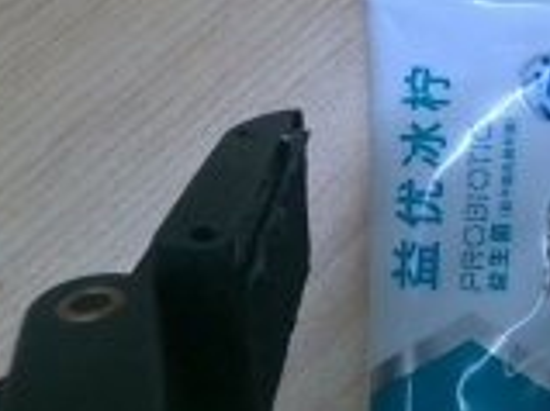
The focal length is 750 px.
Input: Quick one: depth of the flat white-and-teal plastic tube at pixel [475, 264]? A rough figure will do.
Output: 13cm.
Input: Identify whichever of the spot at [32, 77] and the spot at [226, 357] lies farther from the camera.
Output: The spot at [32, 77].
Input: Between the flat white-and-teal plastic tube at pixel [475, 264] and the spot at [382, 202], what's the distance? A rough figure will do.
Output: 2cm.
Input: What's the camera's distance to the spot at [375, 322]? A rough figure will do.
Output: 13cm.
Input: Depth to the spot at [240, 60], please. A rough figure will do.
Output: 15cm.
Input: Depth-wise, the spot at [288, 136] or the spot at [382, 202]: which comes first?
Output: The spot at [288, 136].
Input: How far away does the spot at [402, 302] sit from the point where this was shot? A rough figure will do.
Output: 13cm.
